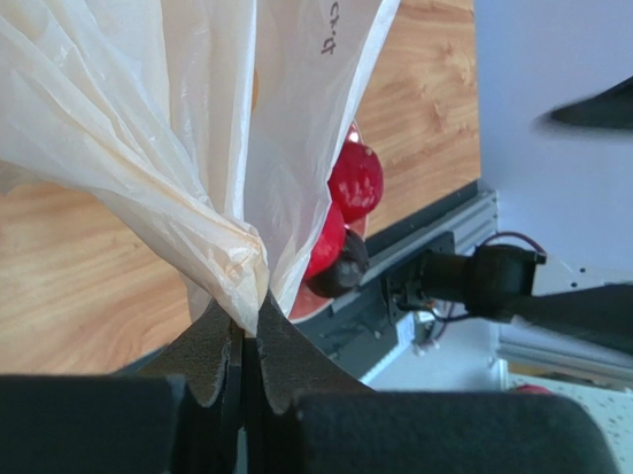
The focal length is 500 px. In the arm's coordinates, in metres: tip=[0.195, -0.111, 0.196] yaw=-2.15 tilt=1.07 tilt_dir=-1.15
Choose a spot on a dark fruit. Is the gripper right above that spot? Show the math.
Dark fruit: pixel (337, 280)
Going straight down, the gripper lands at: (8, 239)
Offset right in the picture ≈ 0.248 m
Offset up in the picture ≈ -0.042 m
Picture right, in the arm's axes = (cos(yaw), sin(yaw)) = (cos(-2.15), sin(-2.15)) = (-0.547, -0.837)
Picture up, in the arm's axes = (-sin(yaw), cos(yaw)) = (0.837, -0.547)
Move = offset right · picture right + offset up · picture up = 0.248 · (-0.547, -0.837) + (-0.042) · (0.837, -0.547) = (-0.171, -0.185) m
New position = tip + move = (0.195, -0.111) + (-0.171, -0.185) = (0.024, -0.296) m
Length of the move = √((-0.171)² + (-0.185)²) = 0.252 m
Lined up (within 0.02 m)? 0.252 ≥ 0.02, so no
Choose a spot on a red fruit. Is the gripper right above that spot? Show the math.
Red fruit: pixel (354, 181)
Going straight down, the gripper lands at: (8, 239)
Offset right in the picture ≈ 0.251 m
Offset up in the picture ≈ 0.041 m
Picture right, in the arm's axes = (cos(yaw), sin(yaw)) = (cos(-2.15), sin(-2.15)) = (-0.547, -0.837)
Picture up, in the arm's axes = (-sin(yaw), cos(yaw)) = (0.837, -0.547)
Move = offset right · picture right + offset up · picture up = 0.251 · (-0.547, -0.837) + 0.041 · (0.837, -0.547) = (-0.103, -0.233) m
New position = tip + move = (0.195, -0.111) + (-0.103, -0.233) = (0.092, -0.344) m
Length of the move = √((-0.103)² + (-0.233)²) = 0.255 m
Lined up (within 0.02 m)? 0.255 ≥ 0.02, so no
